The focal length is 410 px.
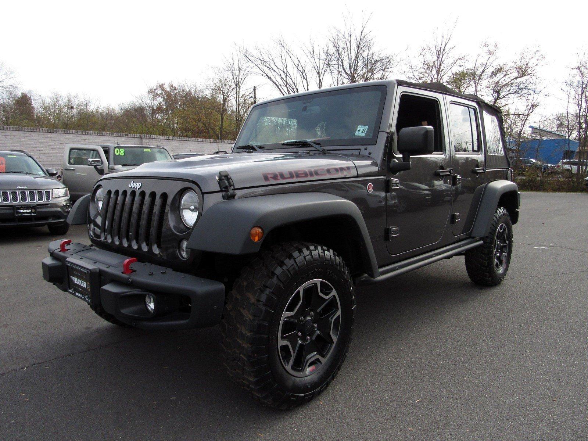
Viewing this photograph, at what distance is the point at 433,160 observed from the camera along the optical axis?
3408 mm

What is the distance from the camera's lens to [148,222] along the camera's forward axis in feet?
7.82

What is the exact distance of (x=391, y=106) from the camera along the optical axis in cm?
299

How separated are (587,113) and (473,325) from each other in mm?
24238

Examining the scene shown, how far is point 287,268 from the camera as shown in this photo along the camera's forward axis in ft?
7.03

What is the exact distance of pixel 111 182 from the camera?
2.79 m

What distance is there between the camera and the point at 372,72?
76.2ft

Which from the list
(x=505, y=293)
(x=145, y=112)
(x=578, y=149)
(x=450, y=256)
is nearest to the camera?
(x=450, y=256)

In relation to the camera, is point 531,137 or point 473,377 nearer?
point 473,377

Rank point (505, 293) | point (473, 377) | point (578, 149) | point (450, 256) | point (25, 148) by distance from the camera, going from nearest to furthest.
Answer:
1. point (473, 377)
2. point (450, 256)
3. point (505, 293)
4. point (25, 148)
5. point (578, 149)

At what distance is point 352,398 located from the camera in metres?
2.44

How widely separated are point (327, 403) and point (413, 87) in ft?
7.99

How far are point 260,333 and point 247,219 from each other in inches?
22.8

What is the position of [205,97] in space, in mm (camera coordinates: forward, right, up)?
(31797, -6925, 9592)

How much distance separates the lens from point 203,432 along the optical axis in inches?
83.4

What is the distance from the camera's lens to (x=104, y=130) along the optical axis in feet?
112

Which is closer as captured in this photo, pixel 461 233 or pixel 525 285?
pixel 461 233

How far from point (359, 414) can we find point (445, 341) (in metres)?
1.25

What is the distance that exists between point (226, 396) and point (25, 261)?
470cm

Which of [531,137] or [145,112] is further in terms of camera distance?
[145,112]

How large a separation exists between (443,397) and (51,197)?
7302mm

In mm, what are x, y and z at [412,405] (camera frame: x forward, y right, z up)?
(2355, 683, -1070)

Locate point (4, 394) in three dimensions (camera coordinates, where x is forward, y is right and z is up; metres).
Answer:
(2.47, -1.76, -1.06)
